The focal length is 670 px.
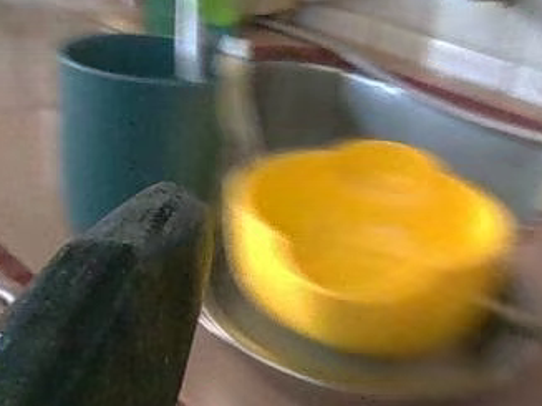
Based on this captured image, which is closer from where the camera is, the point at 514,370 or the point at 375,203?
the point at 514,370

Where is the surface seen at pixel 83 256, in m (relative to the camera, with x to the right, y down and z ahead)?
(-0.020, 0.006, 0.076)

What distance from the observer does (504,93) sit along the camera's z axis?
2.258 feet

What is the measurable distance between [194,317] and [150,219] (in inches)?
0.69

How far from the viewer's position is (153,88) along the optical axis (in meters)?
0.266

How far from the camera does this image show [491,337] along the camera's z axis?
0.242 meters

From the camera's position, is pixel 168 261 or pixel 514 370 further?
pixel 514 370

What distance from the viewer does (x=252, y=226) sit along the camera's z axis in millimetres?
238

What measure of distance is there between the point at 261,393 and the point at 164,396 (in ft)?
0.552

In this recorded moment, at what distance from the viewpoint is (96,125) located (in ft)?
0.909

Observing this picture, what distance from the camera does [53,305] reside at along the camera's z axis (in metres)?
0.069

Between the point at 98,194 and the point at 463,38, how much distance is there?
1.777 ft

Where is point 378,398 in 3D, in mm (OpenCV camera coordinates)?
(36, 64, 218)

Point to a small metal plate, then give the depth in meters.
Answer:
(342, 368), 0.221 meters

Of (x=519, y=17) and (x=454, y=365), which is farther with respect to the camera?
(x=519, y=17)

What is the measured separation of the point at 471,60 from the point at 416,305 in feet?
1.859

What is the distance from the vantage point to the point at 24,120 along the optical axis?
0.471m

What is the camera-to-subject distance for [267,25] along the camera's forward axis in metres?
0.827
